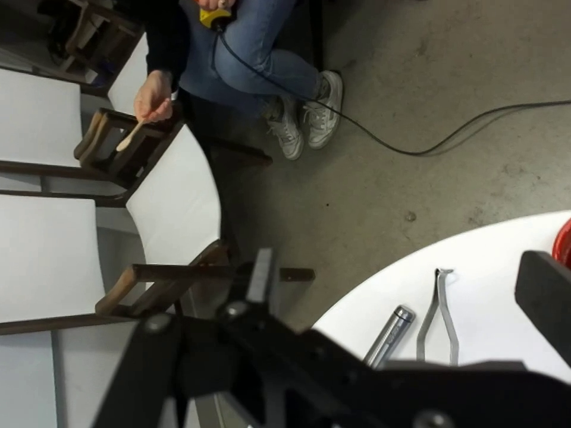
Operator: So how far away from us is the spot at pixel (424, 74) in this picture?
Robot: ~1.43m.
Operator: Depth check: which is nearer the camera, the spot at pixel (452, 277) or the spot at pixel (60, 141)?
Robot: The spot at pixel (452, 277).
Operator: Would you say the spot at pixel (100, 367) sits under 0.9m away from the camera?
Robot: Nope.
Operator: Ranking the spot at pixel (342, 100) and the spot at pixel (559, 277) by distance from the camera, which comes out farther?
Robot: The spot at pixel (342, 100).
Operator: Find the depth of the spot at pixel (312, 232).
Robot: ~1.59m.
Operator: how far apart the spot at pixel (559, 277) and the spot at pixel (60, 141)
Robot: ~1.95m.
Operator: Between the spot at pixel (312, 232) and the spot at pixel (452, 277), what's the distance?
Robot: ~1.12m.
